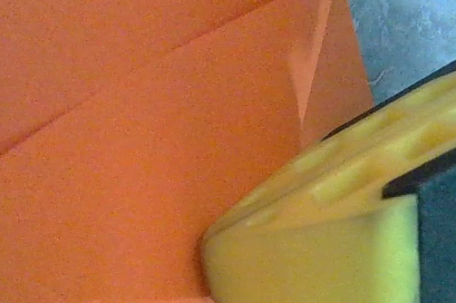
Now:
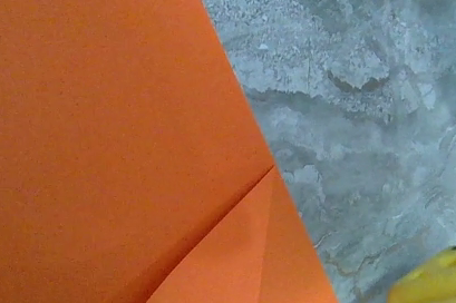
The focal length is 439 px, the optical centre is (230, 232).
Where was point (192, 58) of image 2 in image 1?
out of view
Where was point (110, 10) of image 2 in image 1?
out of view
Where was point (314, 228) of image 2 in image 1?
[373, 55]
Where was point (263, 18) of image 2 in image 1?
out of view
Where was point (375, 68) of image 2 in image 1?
out of view
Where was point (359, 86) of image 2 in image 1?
out of view
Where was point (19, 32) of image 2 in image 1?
out of view
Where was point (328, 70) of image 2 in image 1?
out of view
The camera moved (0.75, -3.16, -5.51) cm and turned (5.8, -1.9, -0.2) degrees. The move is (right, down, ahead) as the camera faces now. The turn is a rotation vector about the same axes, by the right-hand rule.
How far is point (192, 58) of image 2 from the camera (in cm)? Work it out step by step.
Match in image 1: out of view, so can't triangulate
Depth ≈ 12.7 cm
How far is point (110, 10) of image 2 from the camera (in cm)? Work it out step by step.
Match in image 1: out of view, so can't triangulate
Depth ≈ 11.2 cm
